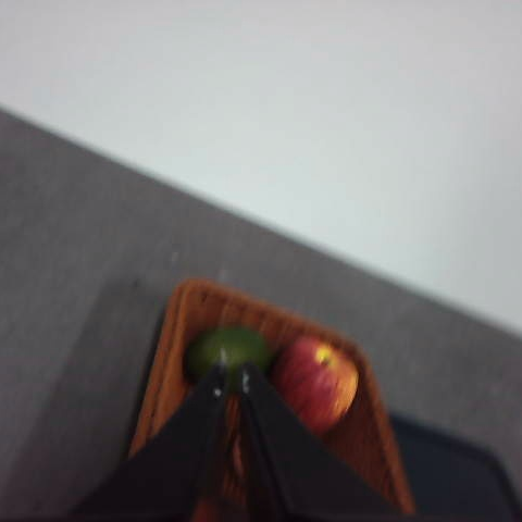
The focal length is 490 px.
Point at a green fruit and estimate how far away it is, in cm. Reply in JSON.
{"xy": [227, 347], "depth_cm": 39.5}
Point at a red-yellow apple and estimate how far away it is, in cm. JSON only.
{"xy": [317, 381], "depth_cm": 39.0}
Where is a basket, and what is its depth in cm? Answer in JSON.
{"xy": [355, 435], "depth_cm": 40.7}
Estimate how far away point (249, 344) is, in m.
0.41
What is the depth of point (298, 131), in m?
0.71
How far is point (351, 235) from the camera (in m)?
0.80
